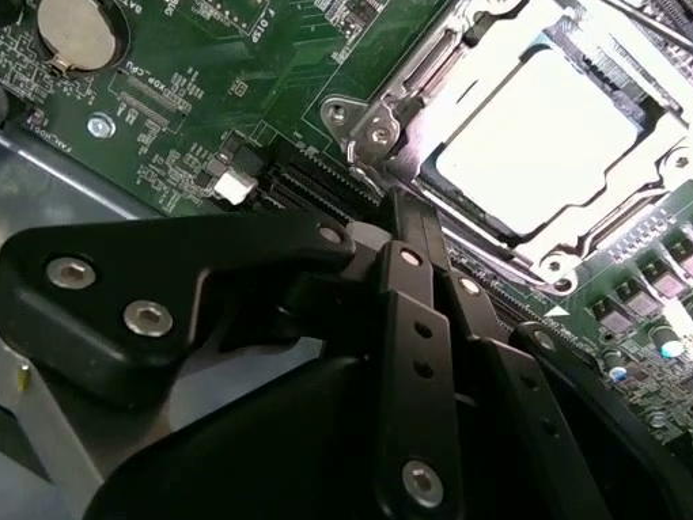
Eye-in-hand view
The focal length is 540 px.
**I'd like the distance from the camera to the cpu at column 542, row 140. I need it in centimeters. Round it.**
about 14 cm

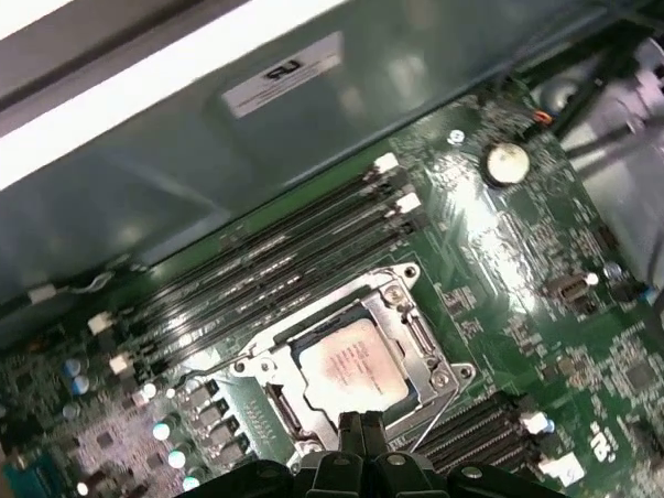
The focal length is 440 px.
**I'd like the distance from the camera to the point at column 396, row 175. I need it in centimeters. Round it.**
about 20 cm

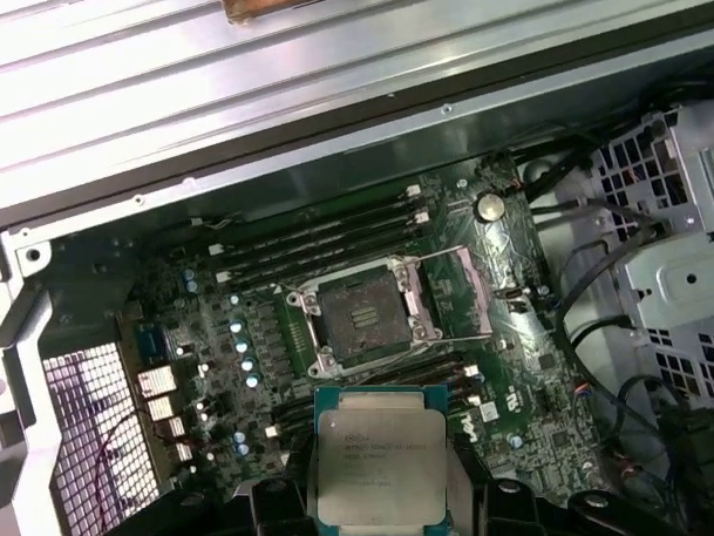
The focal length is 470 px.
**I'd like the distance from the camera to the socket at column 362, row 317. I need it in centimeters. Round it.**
about 34 cm

